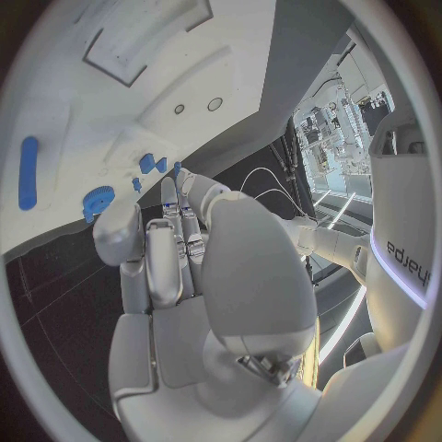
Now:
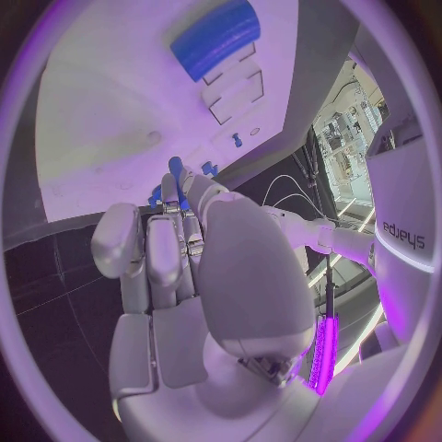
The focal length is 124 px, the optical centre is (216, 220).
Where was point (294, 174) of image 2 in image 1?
[271, 167]
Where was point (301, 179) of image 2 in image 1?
[279, 172]
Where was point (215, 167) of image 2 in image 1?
[161, 160]
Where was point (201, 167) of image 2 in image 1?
[138, 162]
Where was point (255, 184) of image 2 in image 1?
[227, 178]
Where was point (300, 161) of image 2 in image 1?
[278, 153]
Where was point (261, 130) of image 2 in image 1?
[225, 105]
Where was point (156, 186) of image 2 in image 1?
[85, 196]
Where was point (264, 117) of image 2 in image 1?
[229, 82]
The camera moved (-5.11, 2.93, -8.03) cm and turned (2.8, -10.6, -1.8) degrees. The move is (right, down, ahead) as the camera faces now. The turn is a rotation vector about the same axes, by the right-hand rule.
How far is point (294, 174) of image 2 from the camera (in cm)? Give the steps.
Match in image 1: (271, 167)
Lens distortion: too large to triangulate
Estimated depth ≈ 66.5 cm
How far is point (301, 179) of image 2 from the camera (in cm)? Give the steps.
Match in image 1: (279, 172)
Lens distortion: too large to triangulate
Estimated depth ≈ 66.7 cm
